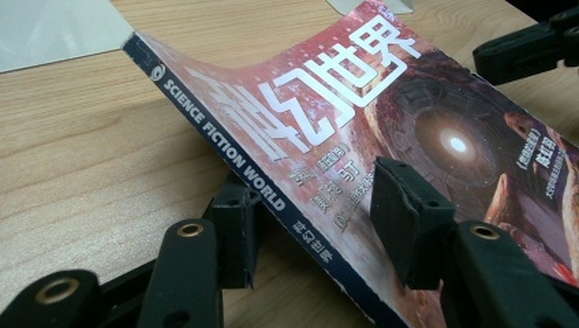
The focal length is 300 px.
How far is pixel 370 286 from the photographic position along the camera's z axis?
71 mm

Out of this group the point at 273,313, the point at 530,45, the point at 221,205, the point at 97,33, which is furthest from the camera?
the point at 530,45

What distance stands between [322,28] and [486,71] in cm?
11.0

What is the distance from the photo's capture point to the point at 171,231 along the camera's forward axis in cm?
6.5

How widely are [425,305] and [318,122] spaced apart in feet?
0.251

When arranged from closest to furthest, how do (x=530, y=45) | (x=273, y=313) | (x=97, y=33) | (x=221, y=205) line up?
1. (x=221, y=205)
2. (x=273, y=313)
3. (x=97, y=33)
4. (x=530, y=45)

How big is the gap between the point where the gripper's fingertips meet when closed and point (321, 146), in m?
0.015

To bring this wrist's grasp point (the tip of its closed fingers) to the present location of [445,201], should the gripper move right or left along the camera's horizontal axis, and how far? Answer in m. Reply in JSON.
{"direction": "right", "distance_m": 0.029}

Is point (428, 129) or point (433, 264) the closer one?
point (433, 264)

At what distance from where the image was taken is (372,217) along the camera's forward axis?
98mm

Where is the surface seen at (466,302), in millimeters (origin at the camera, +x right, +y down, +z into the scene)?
(37, 29, 62)

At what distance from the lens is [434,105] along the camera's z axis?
0.166 metres

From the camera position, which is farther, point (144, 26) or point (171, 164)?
point (144, 26)

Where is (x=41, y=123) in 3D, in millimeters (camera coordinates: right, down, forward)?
(-88, -15, 105)

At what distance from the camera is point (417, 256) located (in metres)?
0.073

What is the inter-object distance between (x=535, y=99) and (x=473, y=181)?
16.0cm

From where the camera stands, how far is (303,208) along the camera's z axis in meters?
0.078

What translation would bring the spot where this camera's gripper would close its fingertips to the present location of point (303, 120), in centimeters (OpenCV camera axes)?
(-0.4, -2.5, 0.9)

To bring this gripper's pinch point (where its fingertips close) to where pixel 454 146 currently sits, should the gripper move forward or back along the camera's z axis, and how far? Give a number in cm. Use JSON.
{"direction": "forward", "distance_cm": 3.4}

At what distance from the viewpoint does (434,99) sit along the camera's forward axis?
169 mm

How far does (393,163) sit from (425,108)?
0.087 meters

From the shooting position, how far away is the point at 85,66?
0.410 feet

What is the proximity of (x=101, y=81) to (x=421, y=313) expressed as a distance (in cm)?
14.3

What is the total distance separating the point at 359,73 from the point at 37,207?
0.153 m

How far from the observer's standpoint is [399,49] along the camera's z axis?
18.6 centimetres

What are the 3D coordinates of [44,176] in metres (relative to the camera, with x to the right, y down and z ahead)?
(-0.079, 0.004, 0.095)

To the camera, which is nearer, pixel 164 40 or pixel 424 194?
pixel 424 194
